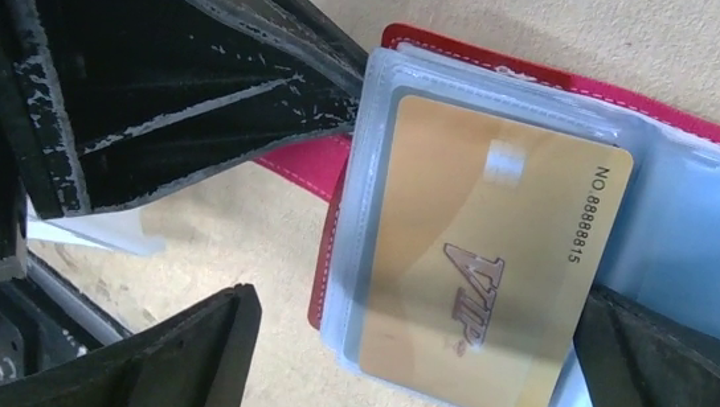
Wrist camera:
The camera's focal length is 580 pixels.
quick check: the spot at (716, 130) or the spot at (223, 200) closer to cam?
Between the spot at (716, 130) and the spot at (223, 200), the one that comes first in depth is the spot at (716, 130).
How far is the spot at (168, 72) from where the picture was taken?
Looking through the camera, the spot at (168, 72) is about 12.6 cm away.
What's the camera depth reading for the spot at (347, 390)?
The spot at (347, 390) appears at a camera distance of 22.1 cm.
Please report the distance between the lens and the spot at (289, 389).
The distance from the camera to the spot at (289, 389) comes out to 24.2 cm.
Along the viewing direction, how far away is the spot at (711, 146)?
The spot at (711, 146) sits 11.8 cm from the camera.
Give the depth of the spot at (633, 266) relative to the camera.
Seen from the camera, the spot at (633, 266) lies at a depth of 13.1 cm.
